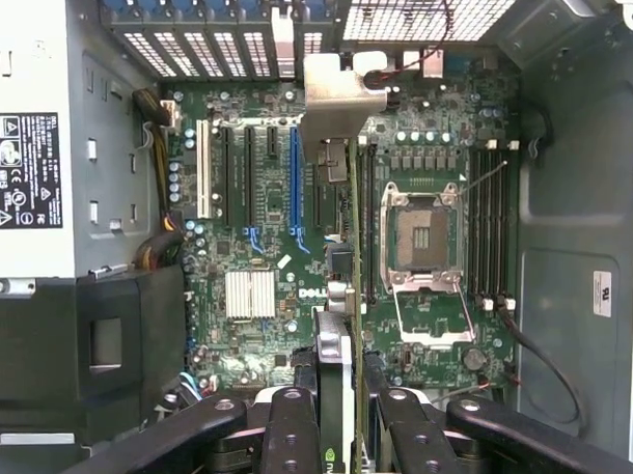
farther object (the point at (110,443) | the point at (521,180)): The point at (521,180)
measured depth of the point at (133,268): 300 mm
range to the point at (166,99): 366 mm
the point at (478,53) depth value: 353 mm
